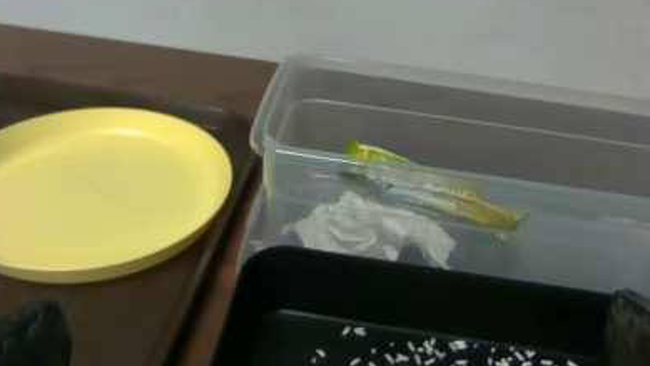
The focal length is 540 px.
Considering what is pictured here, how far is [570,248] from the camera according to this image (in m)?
0.323

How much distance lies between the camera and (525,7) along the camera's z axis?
21.32 inches

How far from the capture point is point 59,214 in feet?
1.171

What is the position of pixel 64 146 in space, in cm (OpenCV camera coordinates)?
(-20.1, -2.9, 41.6)

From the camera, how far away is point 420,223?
1.063ft

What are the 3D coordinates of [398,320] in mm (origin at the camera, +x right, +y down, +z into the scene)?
(42, 77, 312)

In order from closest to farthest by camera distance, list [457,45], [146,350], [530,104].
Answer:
[146,350] → [530,104] → [457,45]

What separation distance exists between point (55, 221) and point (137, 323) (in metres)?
0.104

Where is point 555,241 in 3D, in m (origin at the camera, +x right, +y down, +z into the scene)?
(0.136, 0.034, 0.323)

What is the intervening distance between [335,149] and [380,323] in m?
0.129

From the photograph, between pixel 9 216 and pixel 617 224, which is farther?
pixel 9 216

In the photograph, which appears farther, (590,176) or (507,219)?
(590,176)

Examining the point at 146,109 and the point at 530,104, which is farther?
the point at 146,109

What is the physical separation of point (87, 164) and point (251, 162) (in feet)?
0.399

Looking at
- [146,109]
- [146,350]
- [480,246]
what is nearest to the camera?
[146,350]

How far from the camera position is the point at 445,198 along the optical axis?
0.309 meters

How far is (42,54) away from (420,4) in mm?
399

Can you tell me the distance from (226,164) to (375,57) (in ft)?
0.846

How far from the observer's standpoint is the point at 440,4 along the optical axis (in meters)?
0.549

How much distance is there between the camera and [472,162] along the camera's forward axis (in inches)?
15.64

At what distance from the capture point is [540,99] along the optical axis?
14.64 inches

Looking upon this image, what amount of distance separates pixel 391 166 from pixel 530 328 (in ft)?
0.385

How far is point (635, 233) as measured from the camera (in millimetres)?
309
